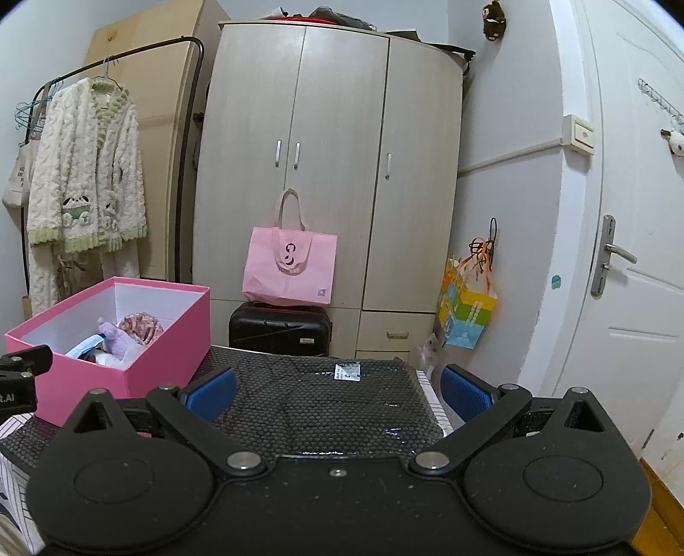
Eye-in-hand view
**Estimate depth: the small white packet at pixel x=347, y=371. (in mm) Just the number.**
505

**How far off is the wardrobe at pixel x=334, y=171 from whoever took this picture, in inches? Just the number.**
45.4

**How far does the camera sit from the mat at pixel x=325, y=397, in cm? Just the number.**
43.5

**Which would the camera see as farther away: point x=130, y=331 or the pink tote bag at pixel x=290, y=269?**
pink tote bag at pixel x=290, y=269

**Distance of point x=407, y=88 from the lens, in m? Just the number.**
1.081

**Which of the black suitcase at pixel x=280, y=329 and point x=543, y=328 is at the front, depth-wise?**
point x=543, y=328

